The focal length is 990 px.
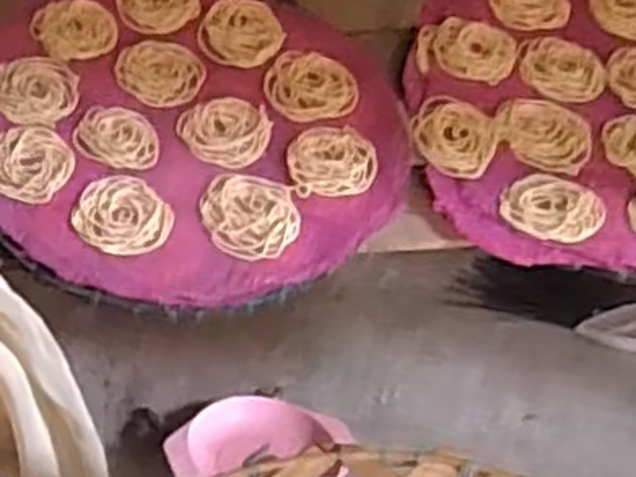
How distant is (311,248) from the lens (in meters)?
0.742

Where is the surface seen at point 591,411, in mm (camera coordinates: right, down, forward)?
(284, 182, 1112)

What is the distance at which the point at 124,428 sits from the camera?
1.023 metres

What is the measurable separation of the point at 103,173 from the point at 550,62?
403mm

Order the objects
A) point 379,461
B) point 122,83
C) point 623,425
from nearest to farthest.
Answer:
point 379,461 < point 122,83 < point 623,425

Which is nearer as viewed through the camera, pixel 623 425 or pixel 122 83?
pixel 122 83

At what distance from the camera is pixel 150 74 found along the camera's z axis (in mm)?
825

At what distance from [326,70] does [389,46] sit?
0.249 feet

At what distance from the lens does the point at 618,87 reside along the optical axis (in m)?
0.890

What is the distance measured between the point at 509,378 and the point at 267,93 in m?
0.474

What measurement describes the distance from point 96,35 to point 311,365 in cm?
46.8

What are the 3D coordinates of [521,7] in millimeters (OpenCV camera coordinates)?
(180, -209, 928)

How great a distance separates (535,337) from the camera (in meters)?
1.173

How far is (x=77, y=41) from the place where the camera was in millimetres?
831

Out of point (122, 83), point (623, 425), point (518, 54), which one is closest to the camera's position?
point (122, 83)

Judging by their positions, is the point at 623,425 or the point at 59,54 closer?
the point at 59,54

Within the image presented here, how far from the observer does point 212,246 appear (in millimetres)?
732

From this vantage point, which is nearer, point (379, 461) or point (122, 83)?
point (379, 461)

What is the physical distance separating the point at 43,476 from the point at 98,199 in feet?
0.675

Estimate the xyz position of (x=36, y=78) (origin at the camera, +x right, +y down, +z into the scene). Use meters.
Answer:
(-0.233, -0.132, 0.798)

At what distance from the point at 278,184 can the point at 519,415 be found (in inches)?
18.05

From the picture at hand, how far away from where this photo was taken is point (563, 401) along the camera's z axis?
111.6cm

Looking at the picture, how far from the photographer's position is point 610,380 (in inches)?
45.38
